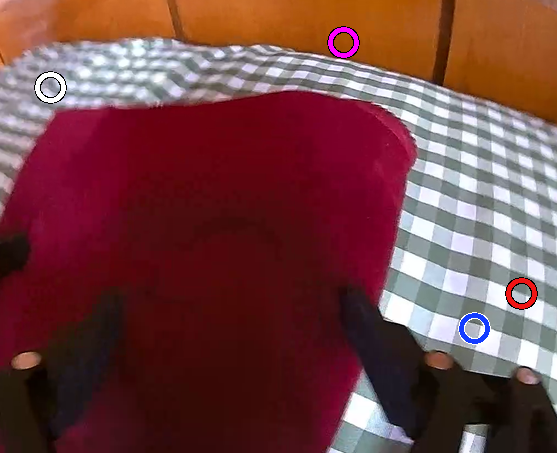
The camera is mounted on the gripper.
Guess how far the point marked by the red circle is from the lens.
6.7 inches
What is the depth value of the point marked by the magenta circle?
14.1 inches
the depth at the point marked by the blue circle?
6.5 inches
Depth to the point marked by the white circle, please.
15.0 inches
